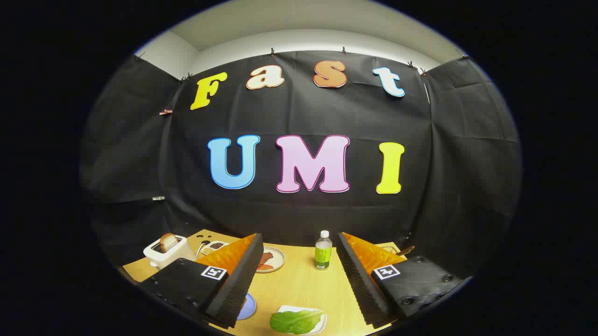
How far does the camera sit from the bottle at [323, 251]? Report lengths in cm. Tell me briefly.
Roughly 47.6cm from the viewpoint.
Report the depth value at the point at [321, 87]. Report lengths in cm. Tell me briefly.
It's 70.4cm away.
camera to the point at [381, 224] distance pls
Report lengths in cm. Tell me briefly.
It's 73.4cm away.
Where along the depth axis is the point at [333, 234], counting from the camera? Report lengths in cm. Tell me briefly.
The depth is 75.1cm.
Checking: how far is the point at [377, 87] from my camera right now? Report lengths in cm. Tell me briefly.
Around 68.0cm.
Estimate the camera's range to the point at [259, 150]. Report lengths in cm. Tell me briefly.
Roughly 74.8cm from the viewpoint.
What depth does the camera see the point at [368, 172] at? Report lengths in cm. Tell me briefly.
Estimated at 71.9cm.
the depth at the point at [262, 199]? Report lengths in cm. Tell me briefly.
I'd estimate 76.4cm.
